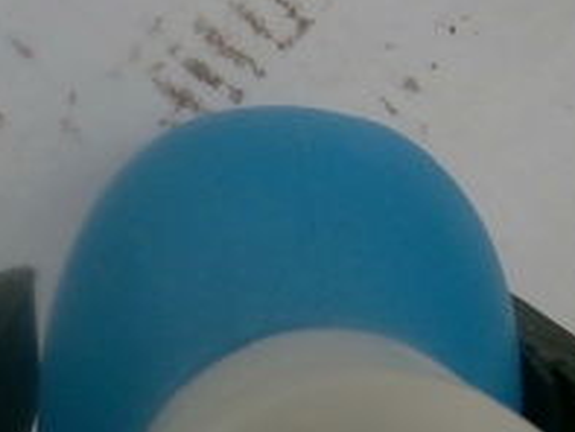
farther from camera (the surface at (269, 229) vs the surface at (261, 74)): the surface at (261, 74)
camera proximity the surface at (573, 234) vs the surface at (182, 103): the surface at (182, 103)
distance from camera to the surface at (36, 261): 8.3in
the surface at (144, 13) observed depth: 8.4in
